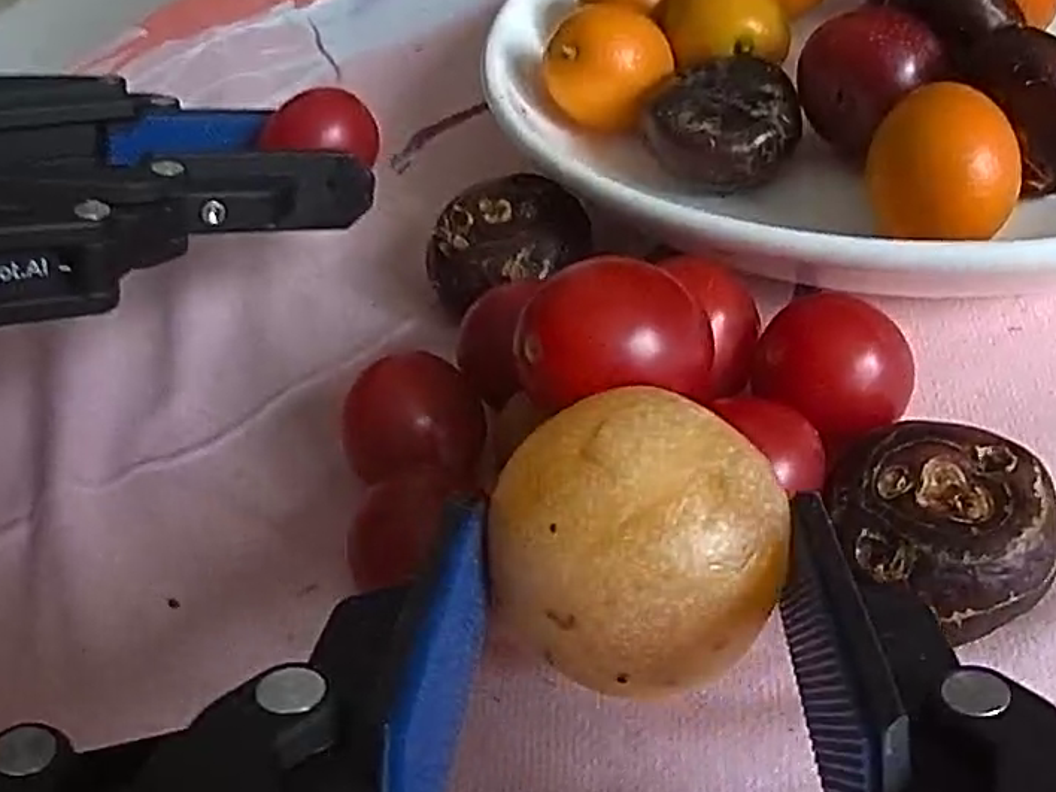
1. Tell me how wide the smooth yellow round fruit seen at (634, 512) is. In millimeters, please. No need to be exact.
~38 mm
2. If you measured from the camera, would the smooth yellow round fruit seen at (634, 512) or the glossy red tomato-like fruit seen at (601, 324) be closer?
the smooth yellow round fruit
